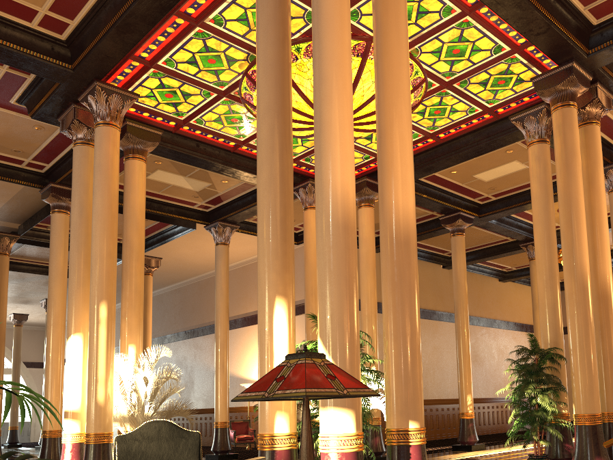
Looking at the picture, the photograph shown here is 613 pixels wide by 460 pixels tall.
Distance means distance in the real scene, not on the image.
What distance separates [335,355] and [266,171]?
6.59 feet

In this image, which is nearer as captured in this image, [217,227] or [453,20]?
[453,20]

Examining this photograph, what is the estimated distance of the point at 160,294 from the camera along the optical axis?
24862 mm

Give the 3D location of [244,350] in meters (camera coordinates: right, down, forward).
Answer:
(-2.06, 4.05, 19.78)

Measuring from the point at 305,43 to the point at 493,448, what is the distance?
10.5 meters

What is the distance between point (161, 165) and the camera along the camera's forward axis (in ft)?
41.9

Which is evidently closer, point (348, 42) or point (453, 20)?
point (348, 42)

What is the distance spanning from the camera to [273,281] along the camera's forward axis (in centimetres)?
549

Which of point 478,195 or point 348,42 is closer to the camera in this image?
point 348,42

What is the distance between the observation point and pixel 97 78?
359 inches

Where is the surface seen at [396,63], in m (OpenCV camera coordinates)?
(0.86, -1.58, 6.04)

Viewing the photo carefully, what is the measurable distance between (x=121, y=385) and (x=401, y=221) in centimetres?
584

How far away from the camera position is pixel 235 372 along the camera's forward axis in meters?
19.9

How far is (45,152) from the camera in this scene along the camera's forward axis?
12104 millimetres

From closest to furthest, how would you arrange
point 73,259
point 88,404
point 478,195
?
point 88,404 < point 73,259 < point 478,195

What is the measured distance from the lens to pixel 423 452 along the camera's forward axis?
16.4ft

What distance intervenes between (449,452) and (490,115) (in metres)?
7.62

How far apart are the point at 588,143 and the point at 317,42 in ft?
18.6

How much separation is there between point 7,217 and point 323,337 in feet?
45.1

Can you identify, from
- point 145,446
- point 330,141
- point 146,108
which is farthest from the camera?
point 146,108

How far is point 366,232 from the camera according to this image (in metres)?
12.6

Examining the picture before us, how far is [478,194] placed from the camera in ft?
48.2

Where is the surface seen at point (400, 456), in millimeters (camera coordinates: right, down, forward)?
(848, 1979, 4947)
